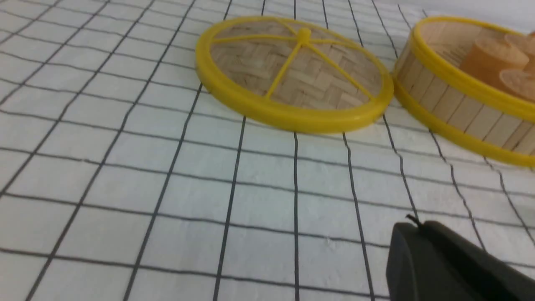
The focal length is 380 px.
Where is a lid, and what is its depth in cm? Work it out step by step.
Location: (292, 79)
Endpoints: (195, 52), (391, 98)
Apparent size = sqrt((391 - 195)**2 + (98 - 52)**2) = 201 px
Actual size ~ 20.9 cm
Depth = focal length * actual size / apparent size = 380 * 20.9 / 201 = 39.5 cm
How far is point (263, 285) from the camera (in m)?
0.225
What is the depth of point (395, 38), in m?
0.563
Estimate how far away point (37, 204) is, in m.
0.238
